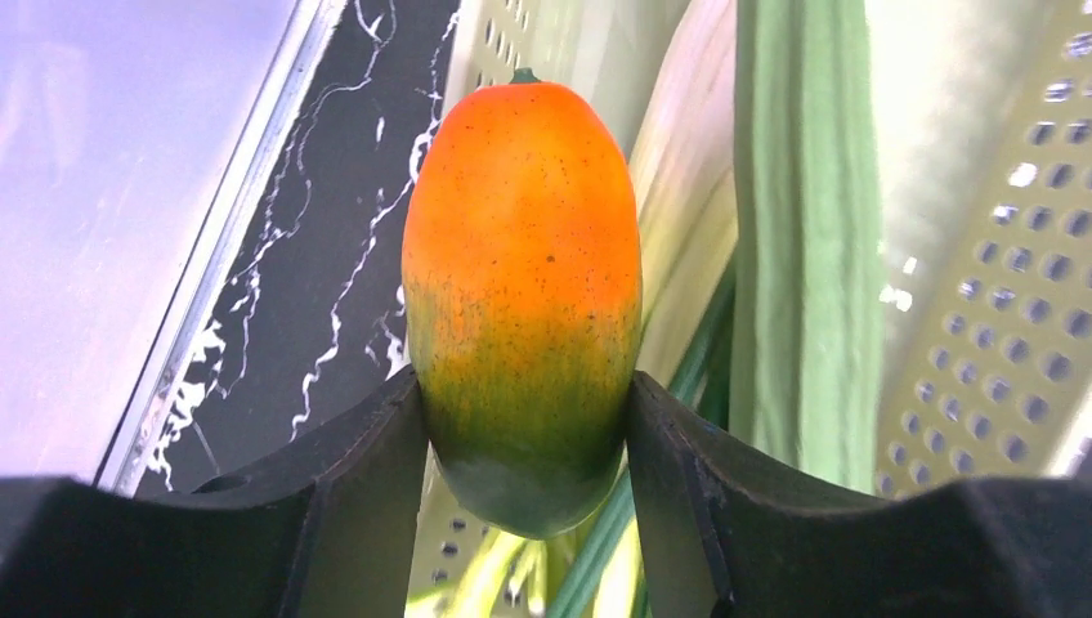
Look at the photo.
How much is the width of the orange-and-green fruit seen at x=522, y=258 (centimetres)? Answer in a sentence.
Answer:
The span of the orange-and-green fruit seen at x=522, y=258 from edge to edge is 5.1 centimetres.
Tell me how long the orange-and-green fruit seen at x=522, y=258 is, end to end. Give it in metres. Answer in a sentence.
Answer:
Tip to tip, the orange-and-green fruit seen at x=522, y=258 measures about 0.105 metres.
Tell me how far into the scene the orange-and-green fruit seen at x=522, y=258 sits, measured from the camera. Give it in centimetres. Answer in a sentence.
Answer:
The z-distance from the camera to the orange-and-green fruit seen at x=522, y=258 is 10.7 centimetres.
